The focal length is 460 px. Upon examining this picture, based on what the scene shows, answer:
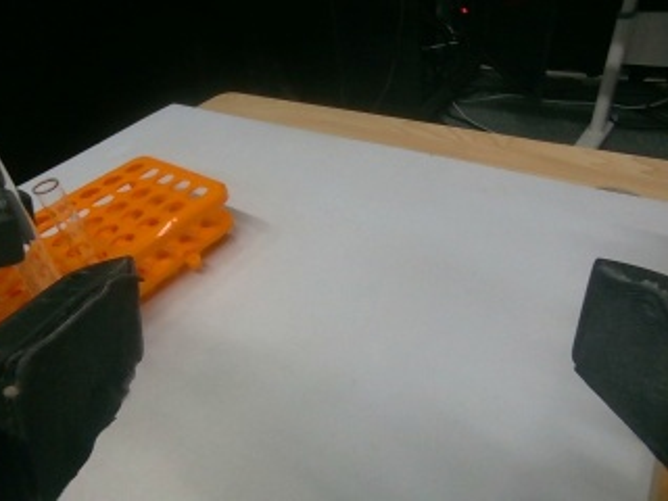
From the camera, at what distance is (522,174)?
389mm

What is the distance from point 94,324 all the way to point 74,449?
18 mm

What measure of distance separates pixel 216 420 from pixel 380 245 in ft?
0.554

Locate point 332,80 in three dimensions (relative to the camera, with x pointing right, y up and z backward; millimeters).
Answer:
(-5, 604, -1608)

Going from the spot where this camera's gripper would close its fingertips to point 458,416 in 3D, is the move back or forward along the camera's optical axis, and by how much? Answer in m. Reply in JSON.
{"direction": "forward", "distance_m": 0.120}

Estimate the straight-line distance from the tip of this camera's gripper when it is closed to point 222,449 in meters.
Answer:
0.166

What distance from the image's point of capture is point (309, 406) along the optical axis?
0.247 meters

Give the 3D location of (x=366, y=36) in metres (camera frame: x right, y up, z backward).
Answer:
(0.104, 0.697, -1.478)

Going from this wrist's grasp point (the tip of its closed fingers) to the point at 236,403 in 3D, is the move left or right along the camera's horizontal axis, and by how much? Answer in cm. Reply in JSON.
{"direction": "left", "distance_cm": 5.8}

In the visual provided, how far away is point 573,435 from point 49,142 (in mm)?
1122

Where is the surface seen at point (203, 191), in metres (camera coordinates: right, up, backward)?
(-0.102, 0.047, -0.350)

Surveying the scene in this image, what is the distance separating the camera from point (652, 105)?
5.429ft

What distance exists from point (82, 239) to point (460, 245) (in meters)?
0.255

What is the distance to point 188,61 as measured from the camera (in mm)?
1369

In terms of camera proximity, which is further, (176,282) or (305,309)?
(176,282)

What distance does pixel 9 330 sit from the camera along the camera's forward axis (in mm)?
60

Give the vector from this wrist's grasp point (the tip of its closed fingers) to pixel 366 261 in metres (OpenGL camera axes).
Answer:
(0.020, -0.002, -0.218)

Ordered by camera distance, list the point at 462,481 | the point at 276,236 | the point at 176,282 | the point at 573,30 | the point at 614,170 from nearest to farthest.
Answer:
the point at 462,481 → the point at 176,282 → the point at 276,236 → the point at 614,170 → the point at 573,30

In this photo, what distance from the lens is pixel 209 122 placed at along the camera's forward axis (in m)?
0.566

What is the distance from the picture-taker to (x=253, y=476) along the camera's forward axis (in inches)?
8.69

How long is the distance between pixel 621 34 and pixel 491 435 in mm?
1558

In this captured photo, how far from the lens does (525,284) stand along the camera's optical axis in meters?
0.295

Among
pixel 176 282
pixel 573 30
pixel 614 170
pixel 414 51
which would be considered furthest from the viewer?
pixel 573 30

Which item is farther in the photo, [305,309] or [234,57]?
[234,57]

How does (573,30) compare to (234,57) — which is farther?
(573,30)

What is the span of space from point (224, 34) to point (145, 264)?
4.631 ft

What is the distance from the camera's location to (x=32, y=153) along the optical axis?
948 mm
